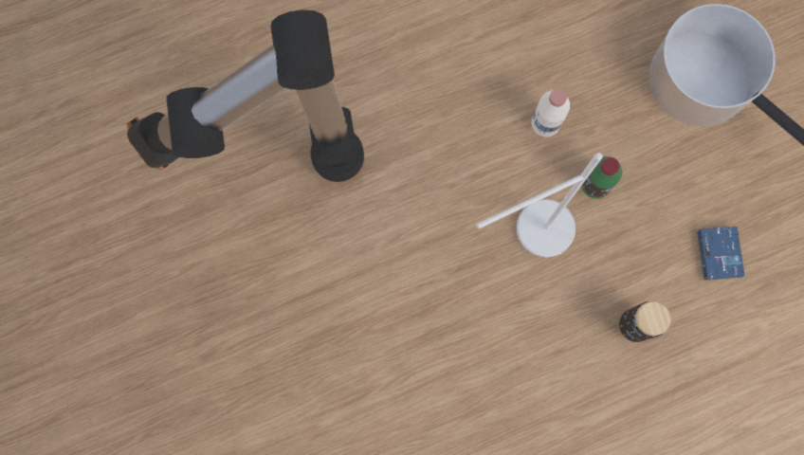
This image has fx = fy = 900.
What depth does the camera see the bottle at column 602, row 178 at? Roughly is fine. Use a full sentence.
The camera sees the bottle at column 602, row 178 at a depth of 1.6 m.
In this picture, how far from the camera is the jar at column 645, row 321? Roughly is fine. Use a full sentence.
Relative to the camera, the jar at column 645, row 321 sits at a depth of 1.5 m.
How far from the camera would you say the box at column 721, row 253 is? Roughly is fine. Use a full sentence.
Measured from the camera, the box at column 721, row 253 is 1.6 m away.
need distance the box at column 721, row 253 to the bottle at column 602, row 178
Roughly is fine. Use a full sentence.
The vector from the box at column 721, row 253 to the bottle at column 602, row 178 has a length of 0.3 m.
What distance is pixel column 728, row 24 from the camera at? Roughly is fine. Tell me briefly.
Pixel column 728, row 24 sits 1.7 m from the camera.
